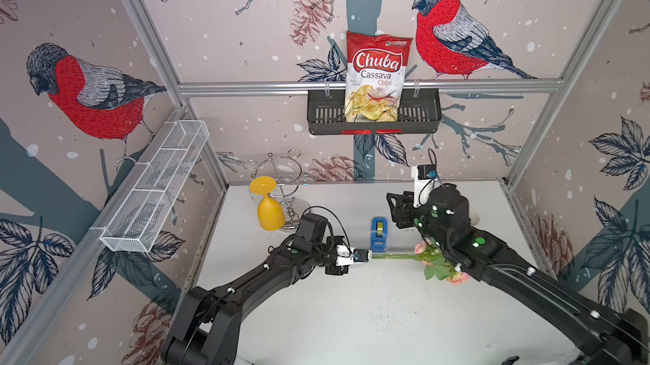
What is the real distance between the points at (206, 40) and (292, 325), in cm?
85.4
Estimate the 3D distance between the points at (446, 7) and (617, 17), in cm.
43.4
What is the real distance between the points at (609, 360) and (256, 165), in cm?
92.9
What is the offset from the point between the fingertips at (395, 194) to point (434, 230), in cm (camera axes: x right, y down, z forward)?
5.6, 7.8, -15.4
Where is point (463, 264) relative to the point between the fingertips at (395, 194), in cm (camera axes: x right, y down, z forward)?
9.0, 13.4, -21.5
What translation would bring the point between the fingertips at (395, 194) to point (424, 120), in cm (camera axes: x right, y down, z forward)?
11.8, -24.2, 19.5
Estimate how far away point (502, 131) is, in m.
1.101
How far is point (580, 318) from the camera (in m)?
0.435
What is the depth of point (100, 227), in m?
0.640
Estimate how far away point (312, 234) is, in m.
0.690
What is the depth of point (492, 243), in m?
0.546
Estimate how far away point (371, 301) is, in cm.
91.4
